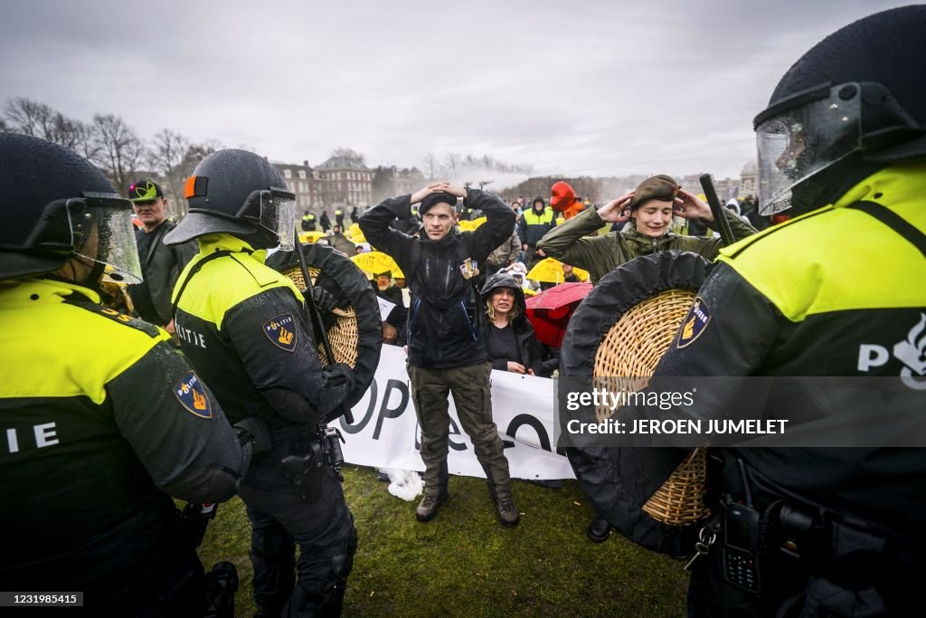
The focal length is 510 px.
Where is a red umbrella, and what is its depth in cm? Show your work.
Location: (554, 310)
Opposite edges: (536, 335), (581, 282)
Apparent span = √((581 - 536)² + (335 - 282)²) = 70 px
True span ≈ 38.9 cm
Distance = focal length × true span / apparent span = 510 × 38.9 / 70 = 283.4 cm
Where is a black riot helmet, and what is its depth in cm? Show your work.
Location: (238, 201)
Opposite edges: (184, 194), (295, 208)
Apparent span = √((295 - 184)² + (208 - 194)²) = 112 px
True span ≈ 36.7 cm
Distance = focal length × true span / apparent span = 510 × 36.7 / 112 = 167.1 cm
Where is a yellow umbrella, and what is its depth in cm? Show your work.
Location: (552, 271)
Opposite edges: (528, 272), (587, 273)
Apparent span = √((587 - 528)² + (273 - 272)²) = 59 px
True span ≈ 47.9 cm
Distance = focal length × true span / apparent span = 510 × 47.9 / 59 = 414.1 cm
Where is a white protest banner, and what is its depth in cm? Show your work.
Location: (401, 428)
Opposite edges: (342, 417), (551, 432)
Apparent span = √((551 - 342)² + (432 - 417)²) = 210 px
True span ≈ 117.4 cm
Distance = focal length × true span / apparent span = 510 × 117.4 / 210 = 285.1 cm
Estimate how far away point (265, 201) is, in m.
1.71
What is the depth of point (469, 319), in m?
2.45
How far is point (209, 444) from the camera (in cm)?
127.3
